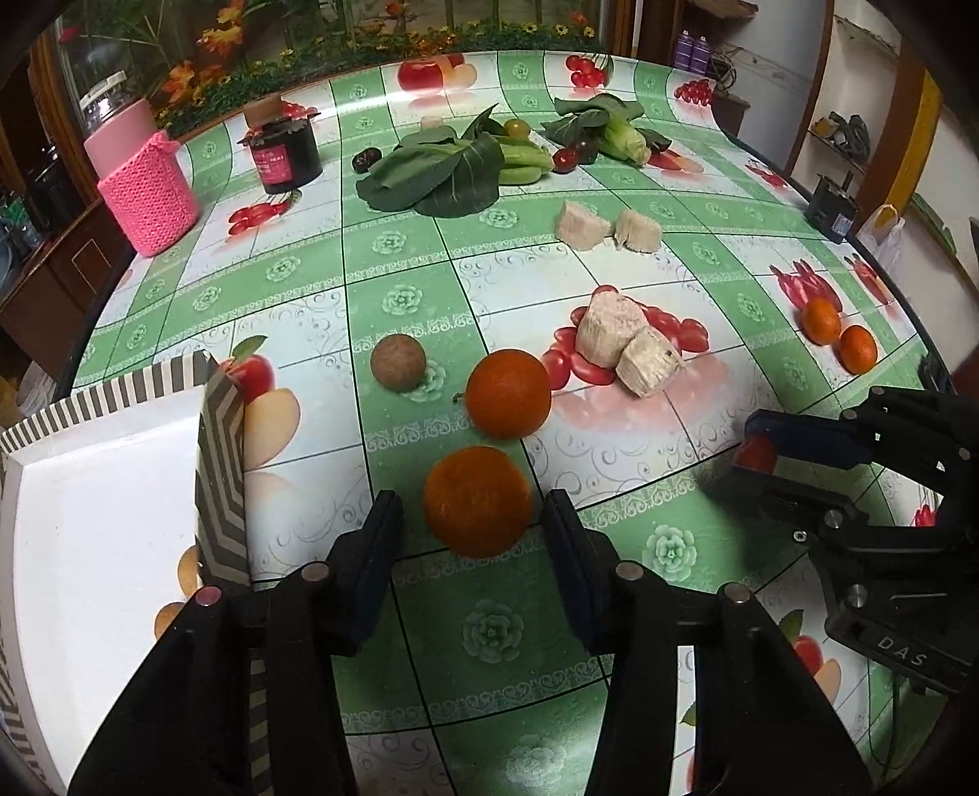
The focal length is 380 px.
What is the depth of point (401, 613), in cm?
10.9
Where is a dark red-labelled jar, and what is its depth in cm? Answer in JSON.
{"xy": [280, 142], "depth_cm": 22.2}
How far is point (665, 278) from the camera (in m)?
0.186
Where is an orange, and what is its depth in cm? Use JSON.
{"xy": [477, 501], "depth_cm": 9.9}
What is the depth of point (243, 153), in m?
0.310
